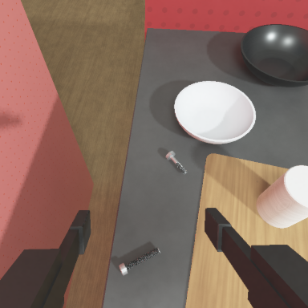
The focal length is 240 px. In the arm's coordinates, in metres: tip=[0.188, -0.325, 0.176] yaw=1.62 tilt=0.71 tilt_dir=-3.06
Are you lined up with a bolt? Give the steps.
Bolt: at (138, 260)
Spot straight below the gripper: (144, 256)
Gap right in the image ~ -0.007 m
Gap up in the image ~ -0.005 m
Image right, in the arm's axes = (cos(yaw), sin(yaw)) = (cos(1.62), sin(1.62)) = (-0.049, 0.999)
Image up, in the arm's axes = (-sin(yaw), cos(yaw)) = (-0.999, -0.049)
Move = gap right * image right + gap up * image up = -0.007 * (-0.049, 0.999) + (-0.005) * (-0.999, -0.049) = (0.005, -0.007) m
New position = tip + move = (0.188, -0.325) + (0.005, -0.007) = (0.193, -0.332) m
Distance to move = sqrt(0.005**2 + (-0.007)**2) = 0.009 m
Lined up (within 0.02 m)? 0.009 < 0.02, so yes
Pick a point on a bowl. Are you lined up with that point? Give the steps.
Bowl: at (214, 112)
Spot straight below the gripper: (144, 256)
Gap right in the image ~ 0.124 m
Gap up in the image ~ 0.217 m
Image right, in the arm's axes = (cos(yaw), sin(yaw)) = (cos(1.62), sin(1.62)) = (-0.049, 0.999)
Image up, in the arm's axes = (-sin(yaw), cos(yaw)) = (-0.999, -0.049)
Move = gap right * image right + gap up * image up = 0.124 * (-0.049, 0.999) + 0.217 * (-0.999, -0.049) = (-0.223, 0.113) m
New position = tip + move = (0.188, -0.325) + (-0.223, 0.113) = (-0.035, -0.212) m
Distance to move = sqrt((-0.223)**2 + 0.113**2) = 0.250 m
Lined up (within 0.02 m)? 0.250 >= 0.02, so no
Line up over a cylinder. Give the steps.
Cylinder: at (295, 196)
Spot straight below the gripper: (144, 256)
Gap right in the image ~ 0.154 m
Gap up in the image ~ 0.043 m
Image right, in the arm's axes = (cos(yaw), sin(yaw)) = (cos(1.62), sin(1.62)) = (-0.049, 0.999)
Image up, in the arm's axes = (-sin(yaw), cos(yaw)) = (-0.999, -0.049)
Move = gap right * image right + gap up * image up = 0.154 * (-0.049, 0.999) + 0.043 * (-0.999, -0.049) = (-0.051, 0.152) m
New position = tip + move = (0.188, -0.325) + (-0.051, 0.152) = (0.137, -0.173) m
Distance to move = sqrt((-0.051)**2 + 0.152**2) = 0.160 m
Lined up before the move (within 0.02 m)? 0.160 >= 0.02, so no
